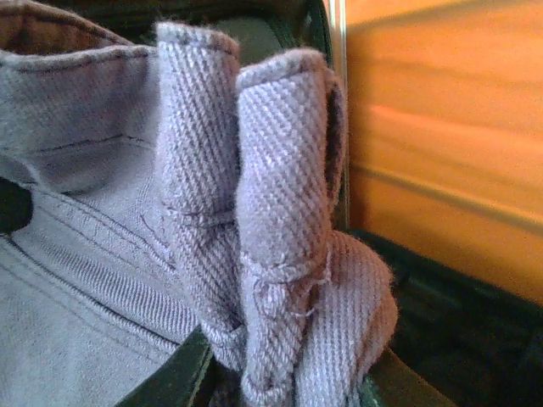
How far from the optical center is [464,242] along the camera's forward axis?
1.256 ft

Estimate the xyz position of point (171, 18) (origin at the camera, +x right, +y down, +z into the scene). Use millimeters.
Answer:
(-99, -184, 320)

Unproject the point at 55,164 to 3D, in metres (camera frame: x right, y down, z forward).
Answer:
(-0.084, -0.017, 0.127)

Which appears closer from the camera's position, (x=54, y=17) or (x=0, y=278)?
(x=54, y=17)

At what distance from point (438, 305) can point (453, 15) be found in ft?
1.002

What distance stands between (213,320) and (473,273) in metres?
0.406

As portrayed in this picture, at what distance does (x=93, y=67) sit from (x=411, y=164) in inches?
15.30

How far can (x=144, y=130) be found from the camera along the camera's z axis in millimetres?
139

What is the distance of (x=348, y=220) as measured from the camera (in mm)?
549

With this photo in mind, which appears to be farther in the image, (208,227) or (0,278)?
(0,278)

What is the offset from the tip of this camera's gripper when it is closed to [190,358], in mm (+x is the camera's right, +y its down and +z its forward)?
(-18, -3, -34)

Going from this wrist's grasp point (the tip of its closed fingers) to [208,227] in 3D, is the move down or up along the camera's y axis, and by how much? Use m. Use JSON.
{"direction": "up", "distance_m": 0.028}

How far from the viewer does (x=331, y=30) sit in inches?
15.74

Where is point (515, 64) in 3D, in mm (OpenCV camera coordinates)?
(212, -125, 285)

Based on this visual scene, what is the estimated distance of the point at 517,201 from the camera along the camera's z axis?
0.317 meters

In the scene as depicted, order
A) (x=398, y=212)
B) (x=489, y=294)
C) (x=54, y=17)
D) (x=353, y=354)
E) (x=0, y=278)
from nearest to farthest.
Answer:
(x=353, y=354) → (x=54, y=17) → (x=0, y=278) → (x=489, y=294) → (x=398, y=212)

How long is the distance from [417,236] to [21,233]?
1.414 feet

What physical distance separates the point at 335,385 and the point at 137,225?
0.361ft

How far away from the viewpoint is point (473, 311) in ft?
1.152

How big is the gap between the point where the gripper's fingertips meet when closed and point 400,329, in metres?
0.344

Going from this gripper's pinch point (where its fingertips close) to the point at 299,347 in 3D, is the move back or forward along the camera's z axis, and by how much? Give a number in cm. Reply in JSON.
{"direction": "back", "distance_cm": 3.8}

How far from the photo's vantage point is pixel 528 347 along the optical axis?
313 millimetres

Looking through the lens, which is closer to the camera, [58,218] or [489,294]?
[58,218]

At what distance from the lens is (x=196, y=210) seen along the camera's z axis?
61mm

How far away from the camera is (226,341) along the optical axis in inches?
2.53

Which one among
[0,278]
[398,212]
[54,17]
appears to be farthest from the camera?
[398,212]

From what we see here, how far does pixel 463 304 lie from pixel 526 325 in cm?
5.6
